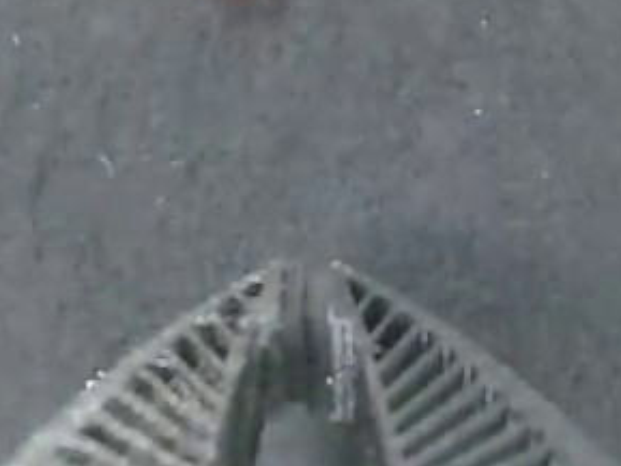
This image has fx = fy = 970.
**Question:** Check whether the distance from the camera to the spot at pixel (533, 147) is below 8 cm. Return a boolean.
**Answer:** false

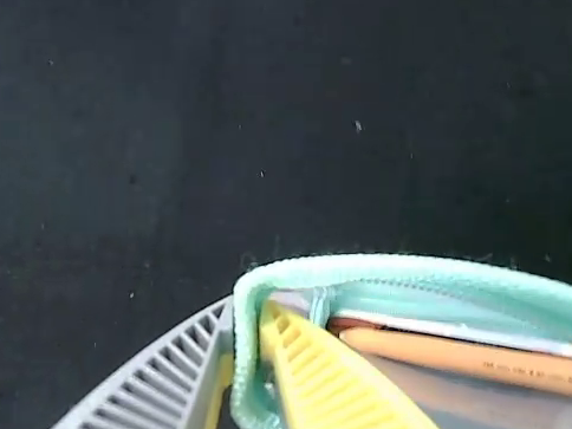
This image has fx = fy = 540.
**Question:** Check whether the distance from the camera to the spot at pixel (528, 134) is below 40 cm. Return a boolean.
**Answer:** true

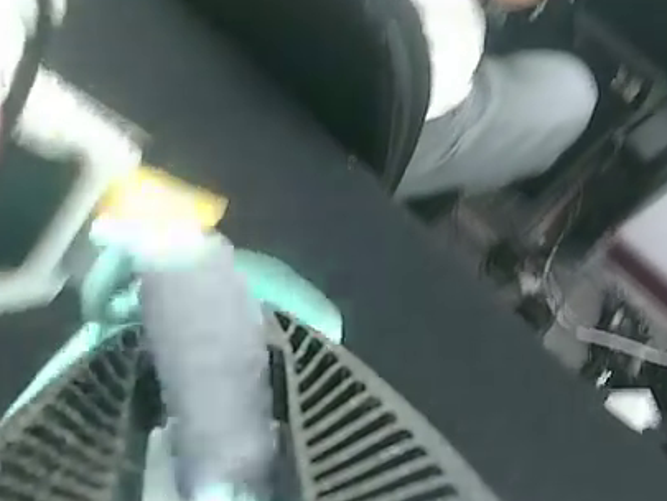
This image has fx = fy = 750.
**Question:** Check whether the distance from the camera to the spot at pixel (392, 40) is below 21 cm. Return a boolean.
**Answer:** false

